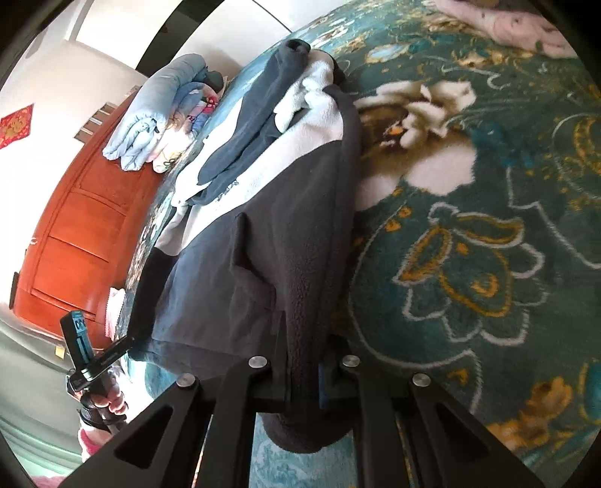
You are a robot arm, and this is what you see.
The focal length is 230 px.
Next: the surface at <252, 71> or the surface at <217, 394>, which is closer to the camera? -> That's the surface at <217, 394>.
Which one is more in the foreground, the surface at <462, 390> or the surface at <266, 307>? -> The surface at <462, 390> is nearer.
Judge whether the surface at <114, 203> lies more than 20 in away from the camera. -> yes
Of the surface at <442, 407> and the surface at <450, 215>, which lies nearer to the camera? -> It looks like the surface at <442, 407> is nearer.
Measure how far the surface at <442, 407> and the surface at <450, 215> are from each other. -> ~4 in
